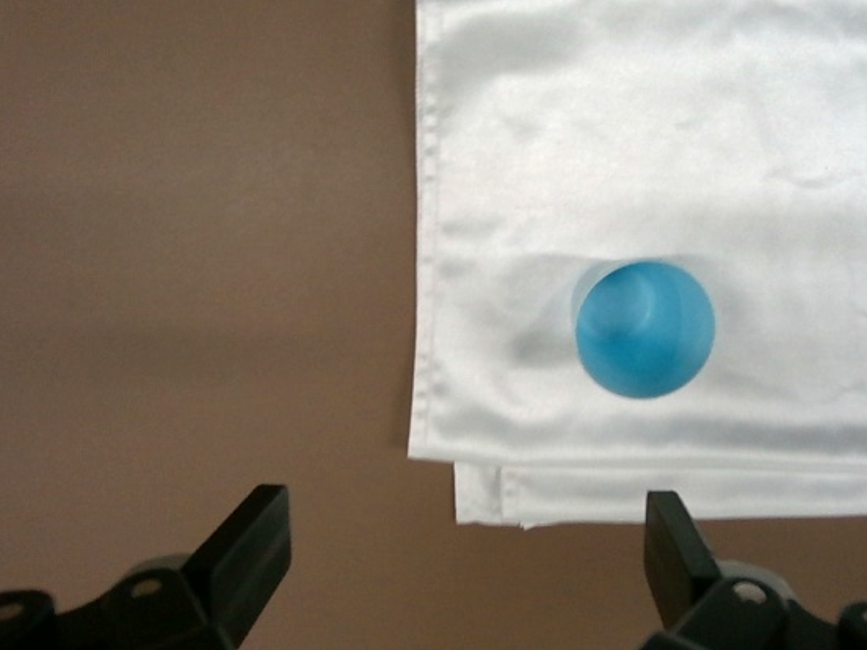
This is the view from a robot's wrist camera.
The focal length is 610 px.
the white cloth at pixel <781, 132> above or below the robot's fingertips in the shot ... Above.
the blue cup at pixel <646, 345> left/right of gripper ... Right.
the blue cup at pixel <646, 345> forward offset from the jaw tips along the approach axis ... 16.6 centimetres.
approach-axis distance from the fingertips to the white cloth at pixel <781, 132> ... 23.9 centimetres.
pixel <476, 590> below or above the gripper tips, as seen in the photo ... Below.
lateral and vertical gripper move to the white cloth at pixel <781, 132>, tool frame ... Right 18.7 centimetres and up 14.3 centimetres.
